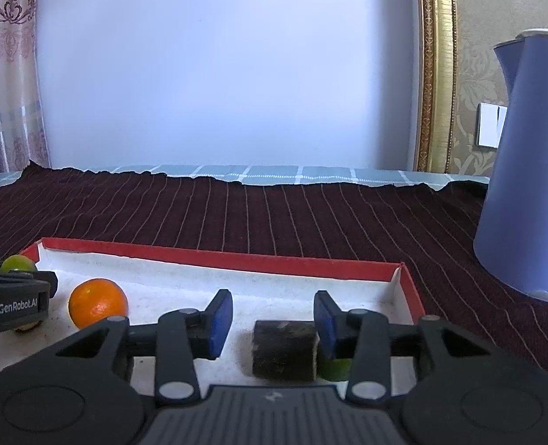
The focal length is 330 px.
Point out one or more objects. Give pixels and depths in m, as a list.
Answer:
- red tray (240, 261): 0.231 m
- orange (98, 302): 0.188 m
- dark cylinder chunk (282, 349): 0.156 m

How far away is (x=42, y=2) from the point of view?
0.750 m

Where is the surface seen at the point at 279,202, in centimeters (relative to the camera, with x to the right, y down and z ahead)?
(0.6, -2.6, 41.2)

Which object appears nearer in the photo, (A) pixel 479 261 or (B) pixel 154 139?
(A) pixel 479 261

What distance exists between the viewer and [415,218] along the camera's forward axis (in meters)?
0.363

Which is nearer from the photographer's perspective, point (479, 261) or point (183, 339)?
point (183, 339)

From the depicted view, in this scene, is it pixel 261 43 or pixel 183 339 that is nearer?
pixel 183 339

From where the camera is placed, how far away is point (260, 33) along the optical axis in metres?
0.690

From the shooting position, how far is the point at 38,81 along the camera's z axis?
2.900 feet

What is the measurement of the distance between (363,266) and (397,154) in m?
0.595

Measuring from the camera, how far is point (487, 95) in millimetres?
525

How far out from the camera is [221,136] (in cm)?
82.7

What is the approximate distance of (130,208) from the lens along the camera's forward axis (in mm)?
408

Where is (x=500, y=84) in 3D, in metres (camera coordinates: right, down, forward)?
(0.462, -0.280, 0.507)

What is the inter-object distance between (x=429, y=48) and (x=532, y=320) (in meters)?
0.537

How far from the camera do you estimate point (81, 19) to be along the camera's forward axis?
759 mm

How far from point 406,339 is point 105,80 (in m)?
1.038

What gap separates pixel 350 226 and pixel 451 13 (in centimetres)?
50.6
